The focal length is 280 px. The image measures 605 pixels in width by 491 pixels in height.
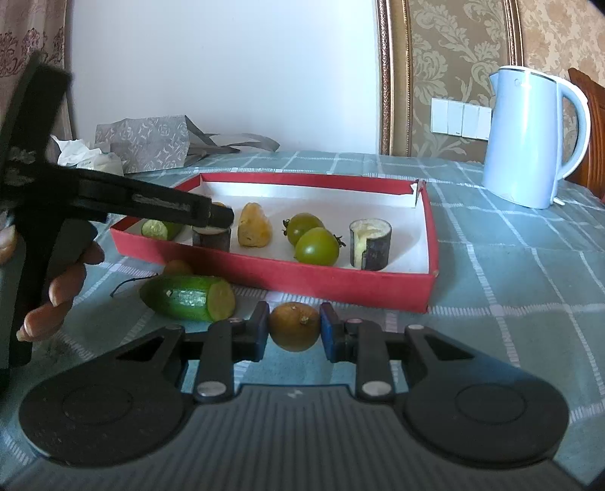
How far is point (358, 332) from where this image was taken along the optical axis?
0.286 feet

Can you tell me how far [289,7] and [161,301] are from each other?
2.713 feet

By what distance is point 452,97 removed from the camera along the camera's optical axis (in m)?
0.560

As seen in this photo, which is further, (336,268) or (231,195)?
(231,195)

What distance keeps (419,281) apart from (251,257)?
0.120 metres

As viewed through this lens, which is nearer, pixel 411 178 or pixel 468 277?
pixel 468 277

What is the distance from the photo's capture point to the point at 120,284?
224 mm

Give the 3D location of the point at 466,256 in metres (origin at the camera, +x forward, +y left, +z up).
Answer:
(0.246, -0.174, -0.016)

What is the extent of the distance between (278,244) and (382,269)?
0.343ft

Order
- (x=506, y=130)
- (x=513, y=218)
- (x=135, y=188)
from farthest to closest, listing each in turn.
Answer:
(x=506, y=130) > (x=513, y=218) > (x=135, y=188)

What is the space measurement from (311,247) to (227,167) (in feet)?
1.278

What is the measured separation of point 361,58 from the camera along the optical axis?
64.3cm

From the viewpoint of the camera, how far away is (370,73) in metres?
0.659

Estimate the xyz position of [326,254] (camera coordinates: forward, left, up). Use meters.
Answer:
(0.223, -0.026, -0.011)

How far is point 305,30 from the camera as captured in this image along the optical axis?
2.073 feet

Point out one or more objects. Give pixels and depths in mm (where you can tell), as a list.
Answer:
- pale blue kettle (526,136): 318 mm
- red tray (303,276): 199 mm
- grey bag (144,144): 558 mm
- cut cucumber (187,298): 179 mm
- small orange fruit (177,267)
- small brown-yellow round fruit (295,325): 117 mm

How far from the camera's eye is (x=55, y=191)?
0.338 ft

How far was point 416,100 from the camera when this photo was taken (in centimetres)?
59.0
